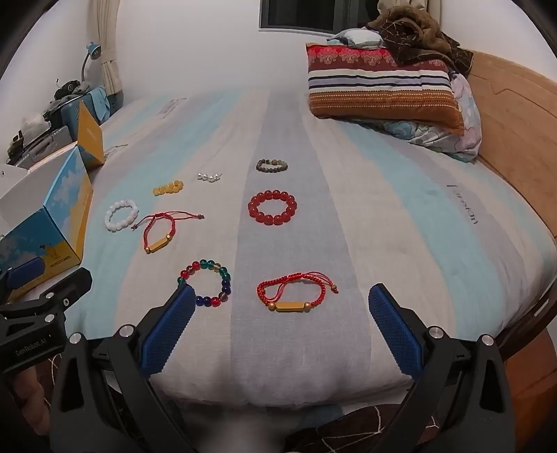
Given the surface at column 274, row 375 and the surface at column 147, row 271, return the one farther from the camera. the surface at column 147, row 271
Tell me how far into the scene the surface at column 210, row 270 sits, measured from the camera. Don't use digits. two hundred forty millimetres
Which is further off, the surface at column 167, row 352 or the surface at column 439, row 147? the surface at column 439, row 147
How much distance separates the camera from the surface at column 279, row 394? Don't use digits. one hundred fifty-three millimetres
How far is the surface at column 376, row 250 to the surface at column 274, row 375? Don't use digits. two hundred five millimetres
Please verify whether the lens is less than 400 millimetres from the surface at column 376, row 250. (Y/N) Y
